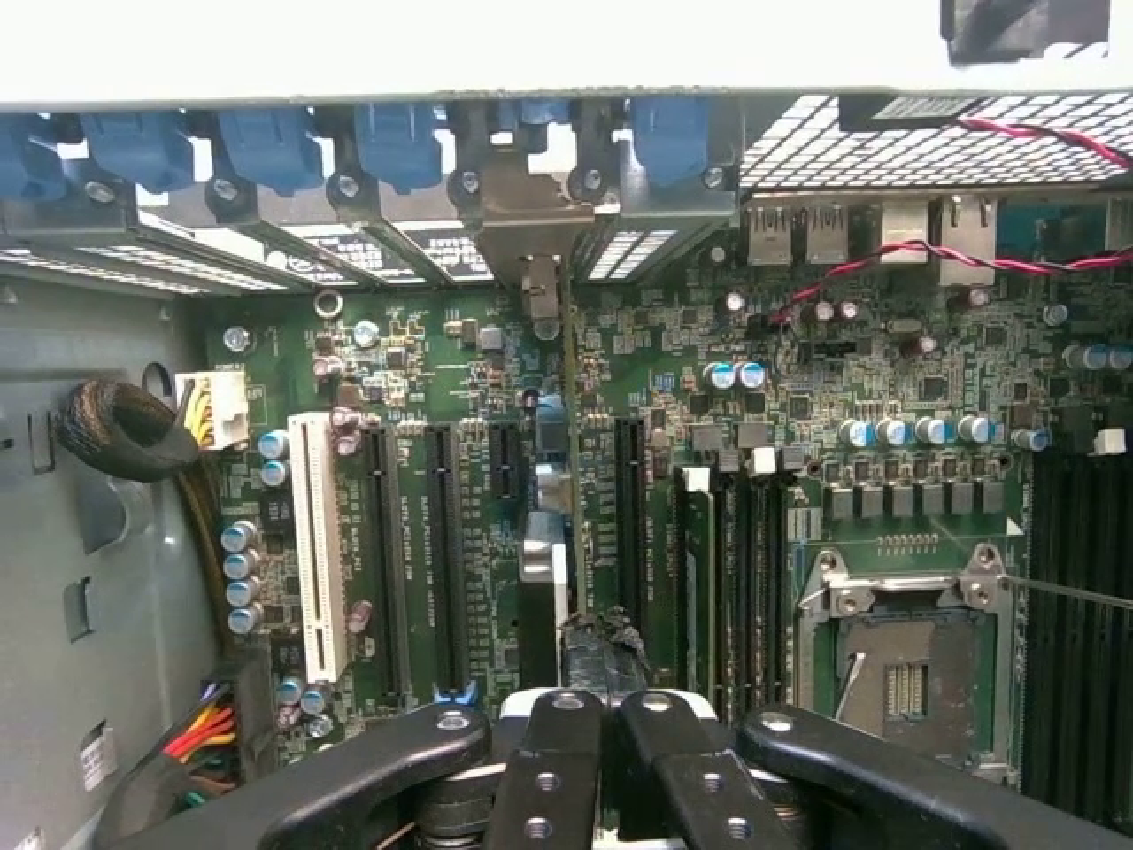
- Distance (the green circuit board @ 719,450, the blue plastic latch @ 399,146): 0.15 metres
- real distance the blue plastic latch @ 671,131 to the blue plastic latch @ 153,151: 0.08 metres
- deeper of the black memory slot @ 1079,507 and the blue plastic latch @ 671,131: the black memory slot
